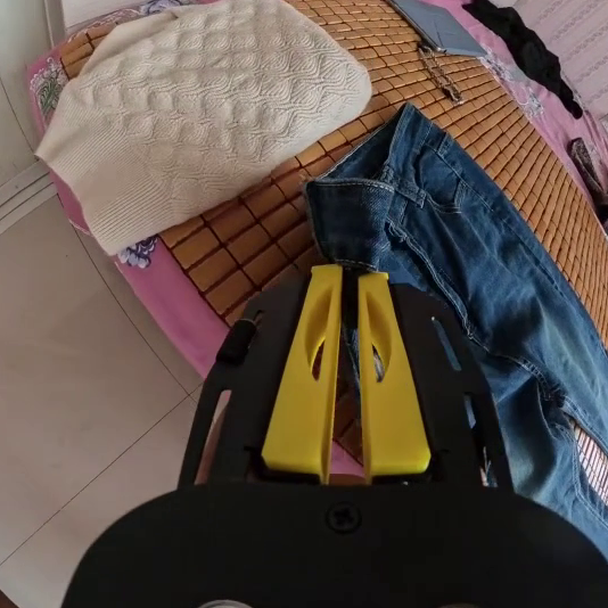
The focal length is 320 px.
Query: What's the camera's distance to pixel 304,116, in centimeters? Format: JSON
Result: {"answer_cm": 26.0}
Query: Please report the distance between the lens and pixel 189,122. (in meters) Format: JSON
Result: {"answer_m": 0.261}
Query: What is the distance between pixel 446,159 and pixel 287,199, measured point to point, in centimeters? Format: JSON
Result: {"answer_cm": 25.9}
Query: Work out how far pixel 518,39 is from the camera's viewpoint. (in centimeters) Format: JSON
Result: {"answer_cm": 74.6}
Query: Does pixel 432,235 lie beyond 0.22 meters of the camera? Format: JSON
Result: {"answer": true}
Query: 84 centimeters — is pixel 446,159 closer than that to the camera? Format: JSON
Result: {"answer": true}
